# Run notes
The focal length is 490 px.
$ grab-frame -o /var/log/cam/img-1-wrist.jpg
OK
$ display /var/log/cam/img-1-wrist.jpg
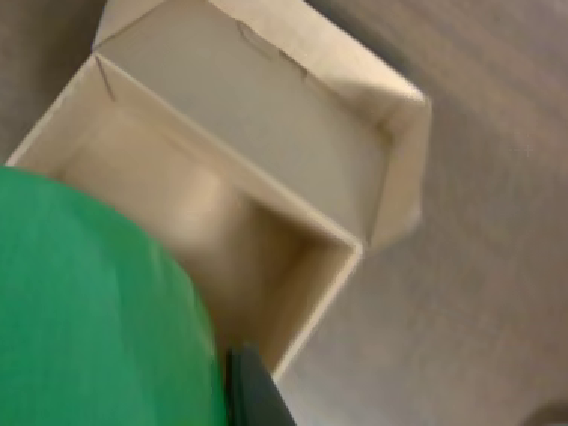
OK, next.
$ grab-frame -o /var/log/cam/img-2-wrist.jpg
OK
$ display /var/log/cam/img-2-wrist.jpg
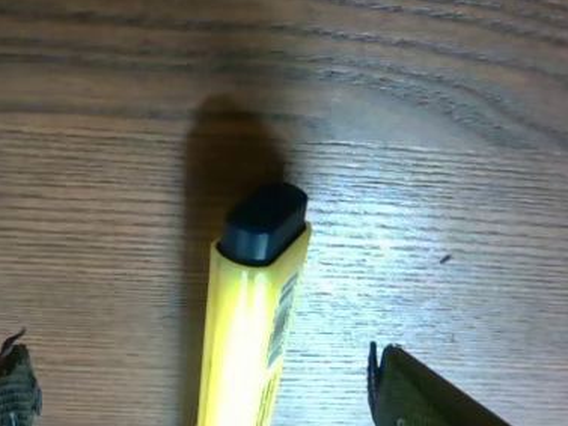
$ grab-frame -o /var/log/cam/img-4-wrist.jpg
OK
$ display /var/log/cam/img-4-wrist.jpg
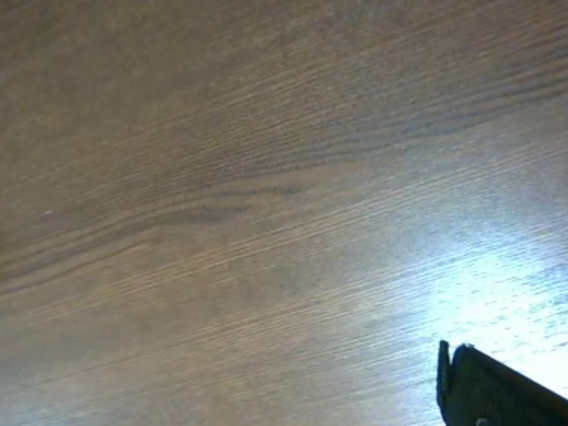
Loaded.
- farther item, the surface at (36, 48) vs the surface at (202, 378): the surface at (202, 378)
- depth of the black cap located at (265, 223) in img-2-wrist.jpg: 9.7 centimetres
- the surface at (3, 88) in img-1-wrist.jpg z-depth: 33.6 centimetres
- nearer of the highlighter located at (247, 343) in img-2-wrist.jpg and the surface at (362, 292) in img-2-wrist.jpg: the highlighter located at (247, 343) in img-2-wrist.jpg
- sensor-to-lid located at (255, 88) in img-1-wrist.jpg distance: 32.4 centimetres
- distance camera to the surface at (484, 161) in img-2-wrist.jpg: 12.1 centimetres
